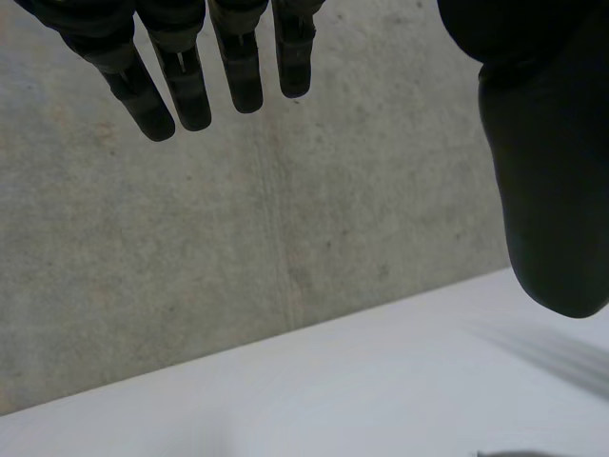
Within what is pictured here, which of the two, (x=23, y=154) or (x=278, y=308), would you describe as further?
(x=278, y=308)

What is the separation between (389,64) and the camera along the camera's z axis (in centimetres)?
73.9

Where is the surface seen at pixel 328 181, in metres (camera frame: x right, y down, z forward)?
(0.045, -0.097, 0.722)

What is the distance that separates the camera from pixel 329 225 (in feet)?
2.402

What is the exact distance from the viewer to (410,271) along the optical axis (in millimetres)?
805

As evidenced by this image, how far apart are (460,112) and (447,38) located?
0.508 ft

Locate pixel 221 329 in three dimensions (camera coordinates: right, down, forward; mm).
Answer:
(-154, 179, 681)

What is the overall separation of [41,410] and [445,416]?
0.592m

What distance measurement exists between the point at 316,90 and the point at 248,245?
1.026 feet

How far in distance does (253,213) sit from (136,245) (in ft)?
0.669

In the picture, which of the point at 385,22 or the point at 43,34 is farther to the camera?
the point at 385,22

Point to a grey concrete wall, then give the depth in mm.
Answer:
(115,287), 616 mm

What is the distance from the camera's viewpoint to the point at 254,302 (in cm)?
69.7

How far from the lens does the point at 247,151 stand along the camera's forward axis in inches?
26.18

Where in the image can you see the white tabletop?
(362, 390)

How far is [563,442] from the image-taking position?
1.229 ft

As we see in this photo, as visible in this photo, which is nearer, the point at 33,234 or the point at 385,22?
the point at 33,234

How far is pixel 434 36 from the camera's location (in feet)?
2.515

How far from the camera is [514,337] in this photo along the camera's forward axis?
578mm
